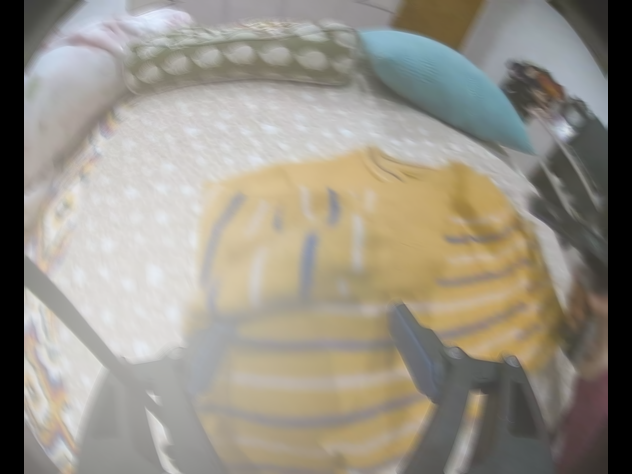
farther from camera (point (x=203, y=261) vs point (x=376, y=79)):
point (x=376, y=79)
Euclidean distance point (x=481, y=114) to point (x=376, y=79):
22.8 cm
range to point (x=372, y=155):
22.3 cm
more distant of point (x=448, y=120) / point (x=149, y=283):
point (x=448, y=120)
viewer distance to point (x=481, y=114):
28.3 cm
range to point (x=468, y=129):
32.7 cm
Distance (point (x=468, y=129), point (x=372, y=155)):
29.8 cm
